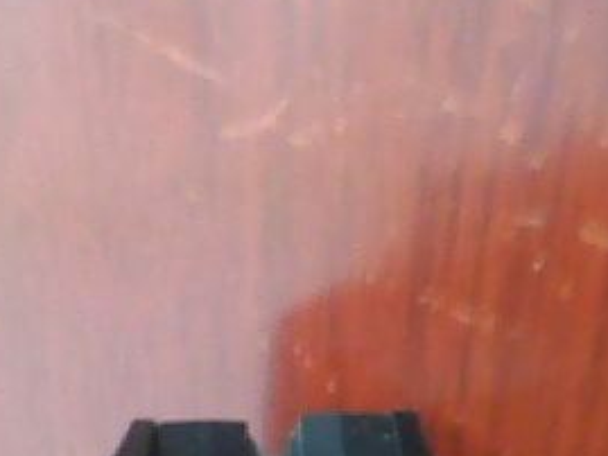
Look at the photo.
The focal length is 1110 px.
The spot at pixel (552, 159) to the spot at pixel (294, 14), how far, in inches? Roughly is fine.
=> 1 in
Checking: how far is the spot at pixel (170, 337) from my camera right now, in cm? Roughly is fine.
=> 13 cm
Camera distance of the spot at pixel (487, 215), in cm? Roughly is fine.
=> 11 cm
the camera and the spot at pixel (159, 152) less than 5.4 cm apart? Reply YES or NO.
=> NO
